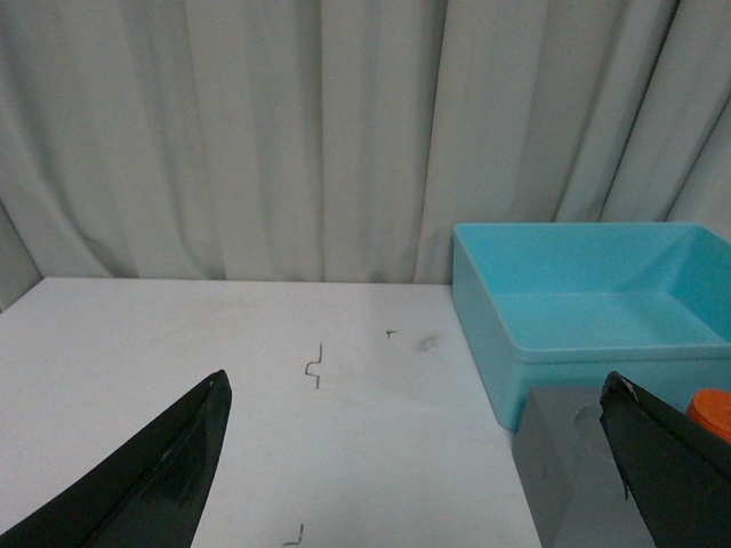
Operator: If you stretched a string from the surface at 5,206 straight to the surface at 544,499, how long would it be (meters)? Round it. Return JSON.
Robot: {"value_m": 0.67}
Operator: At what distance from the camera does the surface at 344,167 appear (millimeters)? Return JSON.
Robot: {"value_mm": 517}
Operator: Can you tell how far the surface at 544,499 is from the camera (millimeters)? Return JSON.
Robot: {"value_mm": 320}
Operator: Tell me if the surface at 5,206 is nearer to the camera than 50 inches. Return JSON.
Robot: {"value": true}
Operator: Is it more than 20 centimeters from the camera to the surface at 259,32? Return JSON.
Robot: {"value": true}
